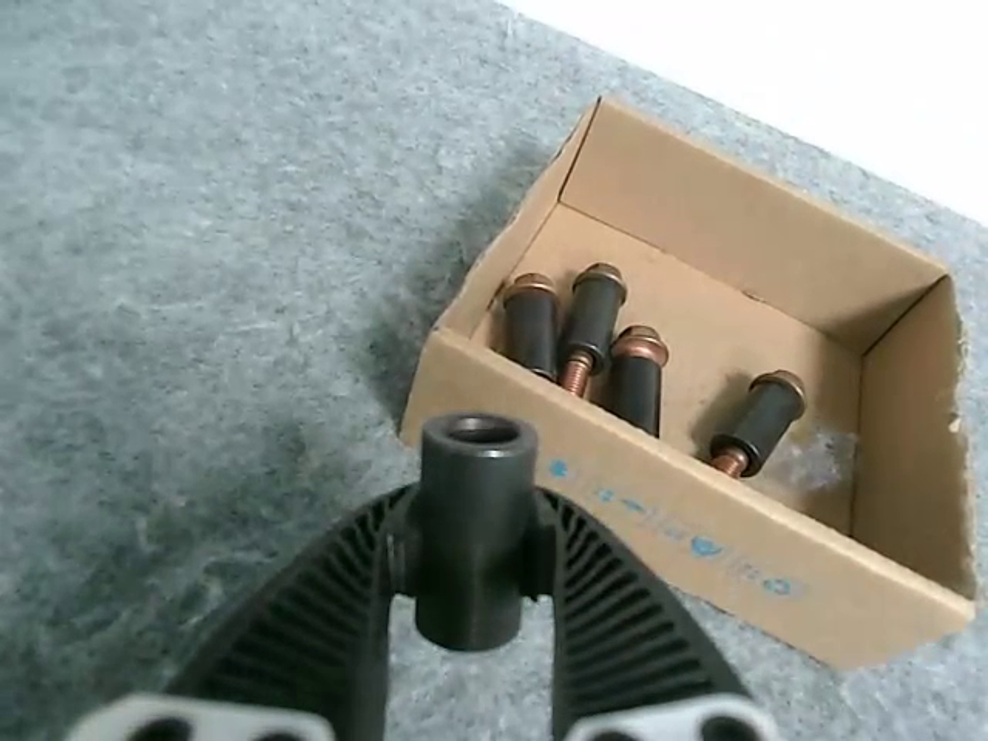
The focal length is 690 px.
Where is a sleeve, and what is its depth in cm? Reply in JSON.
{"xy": [471, 462], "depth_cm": 10.5}
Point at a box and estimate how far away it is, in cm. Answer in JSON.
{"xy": [680, 533], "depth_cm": 18.6}
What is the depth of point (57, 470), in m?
0.177
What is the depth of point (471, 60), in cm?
35.6
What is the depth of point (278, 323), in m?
0.223
